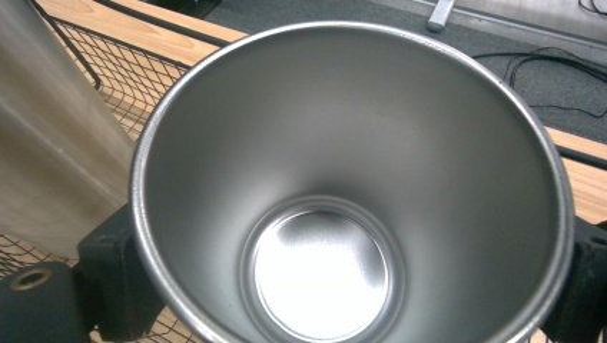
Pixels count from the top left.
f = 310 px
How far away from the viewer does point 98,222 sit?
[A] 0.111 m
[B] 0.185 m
[B] 0.185 m
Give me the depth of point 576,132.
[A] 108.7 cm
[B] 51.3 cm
[A] 108.7 cm
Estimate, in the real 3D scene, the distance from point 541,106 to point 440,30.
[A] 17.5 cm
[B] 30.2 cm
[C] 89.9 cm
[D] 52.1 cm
[D] 52.1 cm
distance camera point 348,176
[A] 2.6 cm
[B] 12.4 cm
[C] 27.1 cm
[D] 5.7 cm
[B] 12.4 cm
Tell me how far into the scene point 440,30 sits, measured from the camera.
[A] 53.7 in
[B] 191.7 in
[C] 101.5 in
[A] 53.7 in
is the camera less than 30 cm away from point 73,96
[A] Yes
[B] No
[A] Yes
